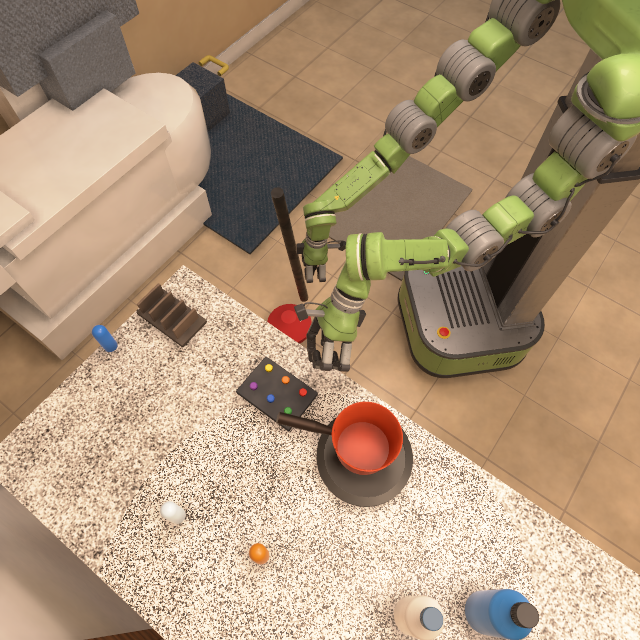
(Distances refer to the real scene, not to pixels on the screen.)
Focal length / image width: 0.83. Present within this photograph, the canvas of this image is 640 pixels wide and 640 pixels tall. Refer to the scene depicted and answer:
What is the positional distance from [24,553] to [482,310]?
1.57 metres

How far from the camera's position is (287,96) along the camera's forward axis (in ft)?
9.18

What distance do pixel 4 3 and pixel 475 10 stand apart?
8.456ft

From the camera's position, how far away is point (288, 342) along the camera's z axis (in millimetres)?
1175

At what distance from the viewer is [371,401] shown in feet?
3.65

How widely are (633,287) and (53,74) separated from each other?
236.9 cm

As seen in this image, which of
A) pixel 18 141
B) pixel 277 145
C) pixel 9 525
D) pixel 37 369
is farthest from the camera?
pixel 277 145

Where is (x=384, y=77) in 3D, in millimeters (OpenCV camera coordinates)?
(346, -1300, 2871)

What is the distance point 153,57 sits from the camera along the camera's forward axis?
2.47 meters

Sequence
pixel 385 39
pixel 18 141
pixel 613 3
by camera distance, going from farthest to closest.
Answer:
pixel 385 39 → pixel 18 141 → pixel 613 3

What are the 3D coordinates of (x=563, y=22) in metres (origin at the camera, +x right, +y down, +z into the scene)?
(1.410, -1.723, 3.102)

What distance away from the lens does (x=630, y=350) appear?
213.1 centimetres

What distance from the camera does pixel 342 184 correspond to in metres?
1.34

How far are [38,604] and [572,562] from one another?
104.8cm

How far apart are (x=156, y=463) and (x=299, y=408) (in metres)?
0.30

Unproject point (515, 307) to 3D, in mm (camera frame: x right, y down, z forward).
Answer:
(644, -41, 1766)

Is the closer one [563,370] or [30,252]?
[30,252]

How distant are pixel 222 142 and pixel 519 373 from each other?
173.4 cm

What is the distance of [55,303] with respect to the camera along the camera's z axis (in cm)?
194.8

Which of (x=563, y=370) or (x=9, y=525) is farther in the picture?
(x=563, y=370)

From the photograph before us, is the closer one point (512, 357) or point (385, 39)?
point (512, 357)

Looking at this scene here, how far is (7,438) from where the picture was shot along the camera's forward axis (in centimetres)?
107.2

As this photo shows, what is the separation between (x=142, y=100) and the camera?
203.3 centimetres
